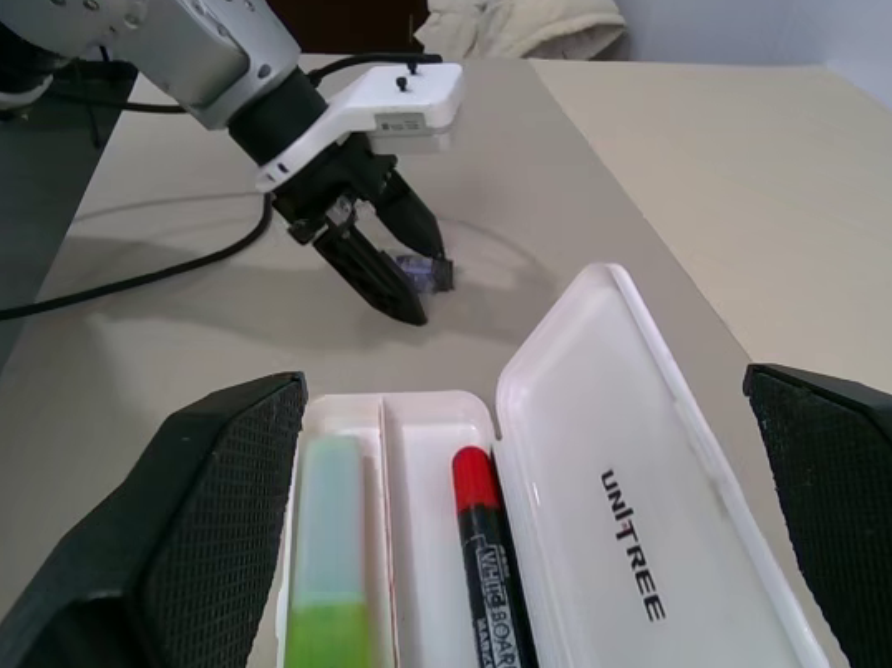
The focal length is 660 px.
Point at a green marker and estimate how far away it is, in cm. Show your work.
Pixel: (327, 627)
Edges: (292, 579), (363, 579)
Span in pixels = 363 - 292 = 71 px
Real span ≈ 2.5 cm
Distance = focal length × real span / span in pixels = 660 × 2.5 / 71 = 23.2 cm
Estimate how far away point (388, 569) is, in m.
0.249
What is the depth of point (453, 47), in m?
1.191
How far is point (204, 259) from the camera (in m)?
0.376
